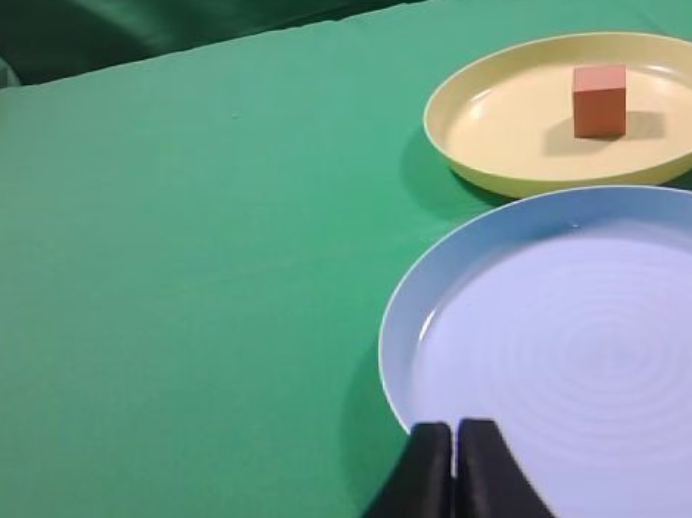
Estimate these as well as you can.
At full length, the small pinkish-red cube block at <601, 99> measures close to 4.7cm.
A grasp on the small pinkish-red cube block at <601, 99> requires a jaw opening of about 3.1cm.
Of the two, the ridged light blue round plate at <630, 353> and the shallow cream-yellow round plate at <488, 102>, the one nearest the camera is the ridged light blue round plate.
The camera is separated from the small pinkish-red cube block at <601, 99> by 45.0cm.
